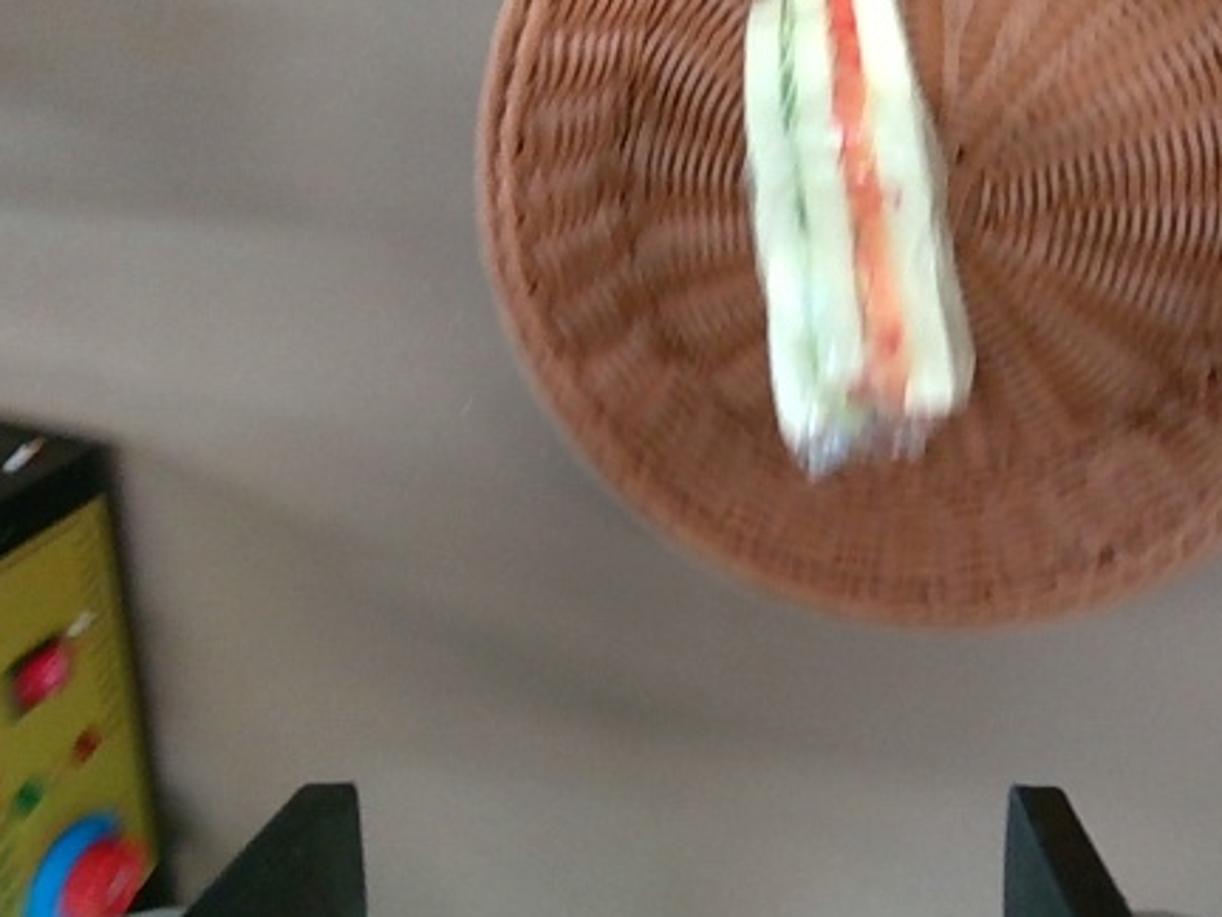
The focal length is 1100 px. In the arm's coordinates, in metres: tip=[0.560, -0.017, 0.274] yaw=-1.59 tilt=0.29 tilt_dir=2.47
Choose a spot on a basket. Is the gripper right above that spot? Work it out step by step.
Basket: at (1220, 182)
Where the gripper would land: (821, 436)
Error right in the image ≈ 0.118 m
Error up in the image ≈ 0.052 m
Image right, in the arm's axes = (cos(yaw), sin(yaw)) = (cos(-1.59), sin(-1.59)) = (-0.019, -1.000)
Image up, in the arm's axes = (-sin(yaw), cos(yaw)) = (1.000, -0.019)
Move = error right · image right + error up · image up = 0.118 · (-0.019, -1.000) + 0.052 · (1.000, -0.019) = (0.050, -0.119) m
New position = tip + move = (0.560, -0.017) + (0.050, -0.119) = (0.610, -0.136) m
Length of the move = √(0.050² + (-0.119)²) = 0.129 m
Lined up (within 0.02 m)? 0.129 ≥ 0.02, so no
